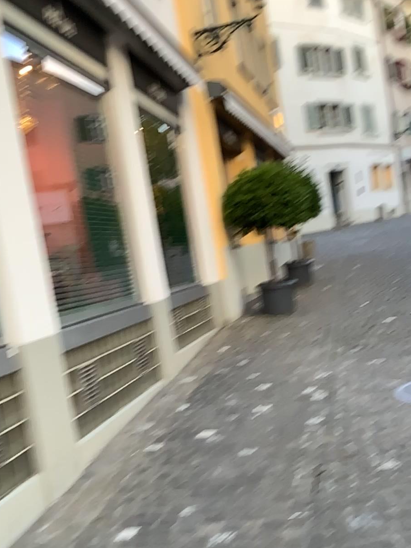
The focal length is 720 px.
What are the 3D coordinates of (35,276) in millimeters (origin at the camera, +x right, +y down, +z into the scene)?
(-997, 15, 4259)

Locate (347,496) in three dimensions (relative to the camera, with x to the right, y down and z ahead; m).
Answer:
(0.71, 1.12, 3.51)

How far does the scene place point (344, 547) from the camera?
2984 millimetres

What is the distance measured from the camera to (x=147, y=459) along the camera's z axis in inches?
179

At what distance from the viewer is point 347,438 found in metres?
4.35

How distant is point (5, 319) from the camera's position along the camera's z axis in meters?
4.02

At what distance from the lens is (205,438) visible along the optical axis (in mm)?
4768

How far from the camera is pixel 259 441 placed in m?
4.55

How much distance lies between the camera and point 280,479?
12.7 feet

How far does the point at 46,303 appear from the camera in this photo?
4.35 m

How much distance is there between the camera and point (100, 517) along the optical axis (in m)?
3.73
